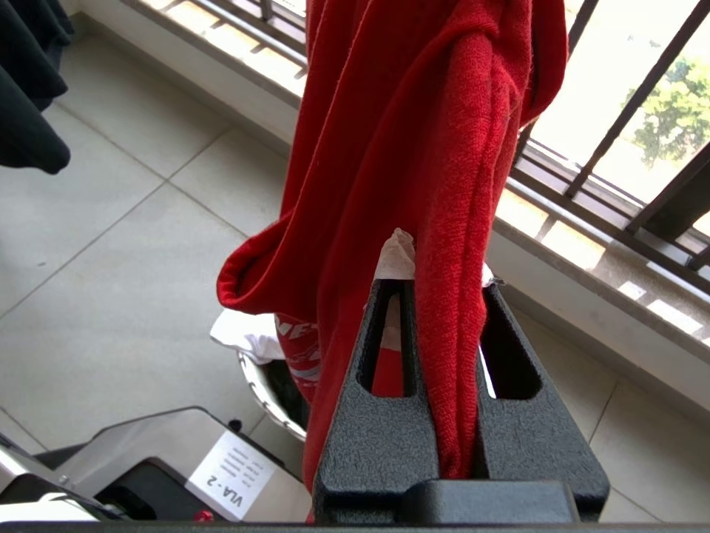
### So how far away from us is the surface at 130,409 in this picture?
102.8 centimetres

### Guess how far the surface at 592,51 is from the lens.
73.1 centimetres

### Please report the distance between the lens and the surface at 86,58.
151.4 centimetres

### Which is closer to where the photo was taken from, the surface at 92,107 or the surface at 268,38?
the surface at 268,38

